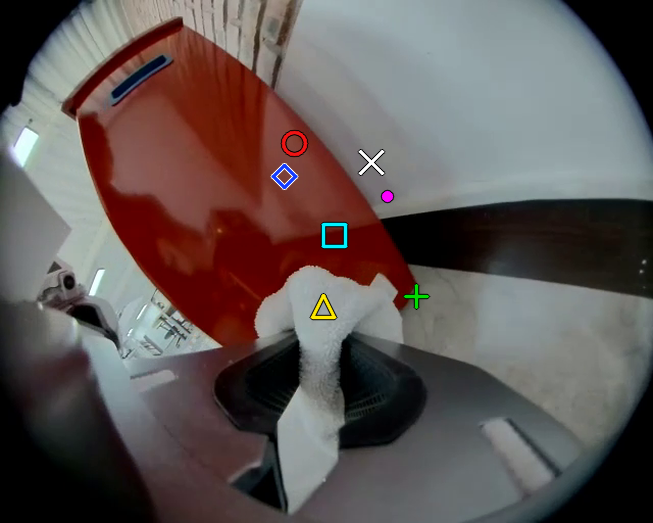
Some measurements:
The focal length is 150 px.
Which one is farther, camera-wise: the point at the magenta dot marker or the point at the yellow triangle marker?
The point at the magenta dot marker
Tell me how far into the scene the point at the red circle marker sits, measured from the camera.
11.3 cm
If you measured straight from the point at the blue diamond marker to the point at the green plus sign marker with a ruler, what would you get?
20.7 cm
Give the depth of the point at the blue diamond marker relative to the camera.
11.7 cm
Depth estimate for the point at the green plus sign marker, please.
18.3 cm
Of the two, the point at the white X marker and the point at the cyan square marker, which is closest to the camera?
The point at the cyan square marker
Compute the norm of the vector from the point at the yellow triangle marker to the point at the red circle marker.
13.1 cm
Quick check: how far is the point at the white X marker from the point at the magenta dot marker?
4.5 cm
